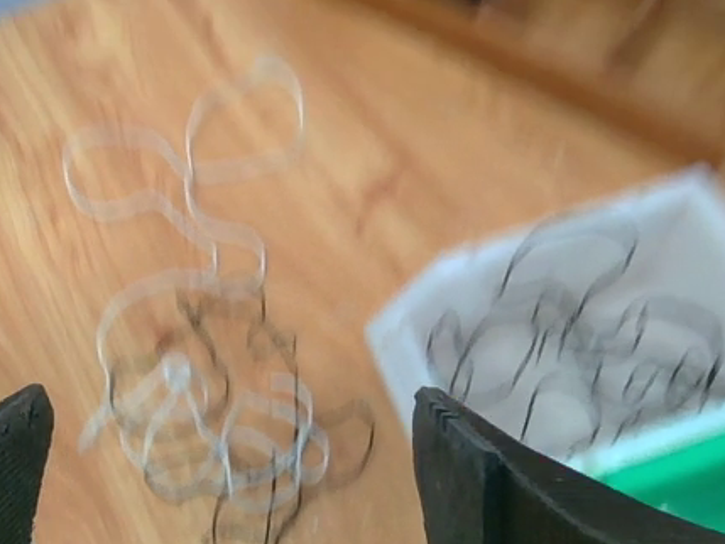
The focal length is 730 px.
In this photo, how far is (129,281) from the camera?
43.9cm

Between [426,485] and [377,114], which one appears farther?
[377,114]

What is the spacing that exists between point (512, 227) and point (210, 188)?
0.19 meters

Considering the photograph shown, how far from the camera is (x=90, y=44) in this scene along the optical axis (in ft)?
1.78

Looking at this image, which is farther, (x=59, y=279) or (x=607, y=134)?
(x=607, y=134)

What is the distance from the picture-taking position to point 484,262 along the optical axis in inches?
14.33

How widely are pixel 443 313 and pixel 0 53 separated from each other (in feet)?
1.33

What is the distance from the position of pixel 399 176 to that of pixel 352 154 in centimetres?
3.5

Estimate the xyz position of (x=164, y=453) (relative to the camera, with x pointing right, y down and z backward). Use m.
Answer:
(-0.109, 0.100, -0.385)

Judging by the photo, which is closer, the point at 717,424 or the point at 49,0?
the point at 717,424

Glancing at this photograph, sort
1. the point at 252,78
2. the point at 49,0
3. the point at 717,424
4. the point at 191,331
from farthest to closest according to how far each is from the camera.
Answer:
the point at 49,0 > the point at 252,78 > the point at 191,331 > the point at 717,424

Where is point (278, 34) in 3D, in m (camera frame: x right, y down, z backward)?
(-0.064, -0.175, -0.543)

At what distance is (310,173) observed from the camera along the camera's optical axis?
47.9 centimetres

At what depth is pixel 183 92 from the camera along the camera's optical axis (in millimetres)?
516

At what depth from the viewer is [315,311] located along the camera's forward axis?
429mm

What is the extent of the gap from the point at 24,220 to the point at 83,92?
0.374 feet

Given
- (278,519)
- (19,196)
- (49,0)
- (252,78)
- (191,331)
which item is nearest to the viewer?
(278,519)

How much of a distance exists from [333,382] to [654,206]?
0.19 meters

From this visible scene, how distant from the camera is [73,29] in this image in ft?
1.81

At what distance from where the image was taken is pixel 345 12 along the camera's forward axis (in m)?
0.55

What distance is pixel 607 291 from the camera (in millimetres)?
430

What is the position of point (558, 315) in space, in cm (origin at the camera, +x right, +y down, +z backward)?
(10.7, 2.5, -42.2)

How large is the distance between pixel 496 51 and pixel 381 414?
0.27 m
